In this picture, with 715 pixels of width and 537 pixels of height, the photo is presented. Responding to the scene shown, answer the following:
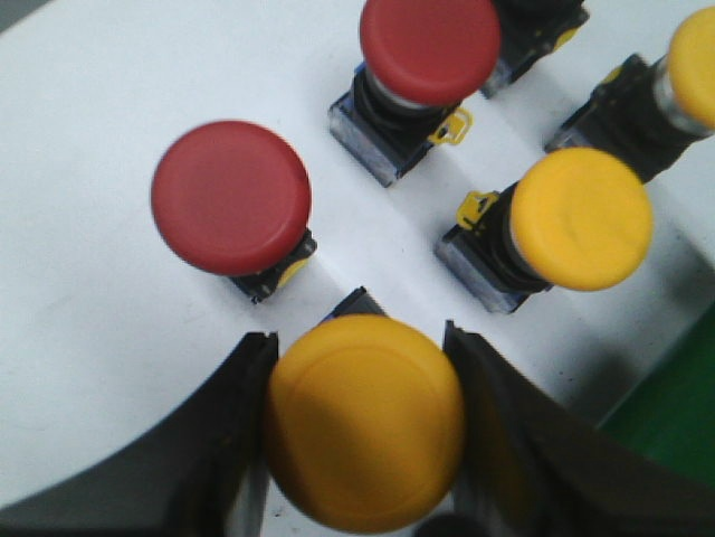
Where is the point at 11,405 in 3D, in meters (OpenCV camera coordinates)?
(-0.117, 0.054, 0.186)

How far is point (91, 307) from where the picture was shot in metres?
0.195

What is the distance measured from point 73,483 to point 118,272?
0.143 metres

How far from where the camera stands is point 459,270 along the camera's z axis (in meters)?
0.205

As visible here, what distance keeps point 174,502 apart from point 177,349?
0.143m

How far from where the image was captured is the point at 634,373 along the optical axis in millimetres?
218

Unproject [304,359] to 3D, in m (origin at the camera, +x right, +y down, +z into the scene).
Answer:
(-0.010, 0.022, 0.104)

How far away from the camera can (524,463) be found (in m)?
0.077

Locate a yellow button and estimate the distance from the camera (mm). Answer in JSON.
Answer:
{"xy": [365, 423], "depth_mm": 101}

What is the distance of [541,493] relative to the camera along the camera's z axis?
72 mm

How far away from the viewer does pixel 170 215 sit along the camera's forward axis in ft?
0.425

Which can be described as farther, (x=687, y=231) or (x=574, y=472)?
(x=687, y=231)

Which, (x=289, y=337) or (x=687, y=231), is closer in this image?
(x=289, y=337)

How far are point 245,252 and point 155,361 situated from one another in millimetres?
88

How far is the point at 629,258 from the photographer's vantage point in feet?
0.475

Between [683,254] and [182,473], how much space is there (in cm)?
22.6

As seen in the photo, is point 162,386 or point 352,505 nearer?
point 352,505

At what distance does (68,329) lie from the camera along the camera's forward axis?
0.192 metres
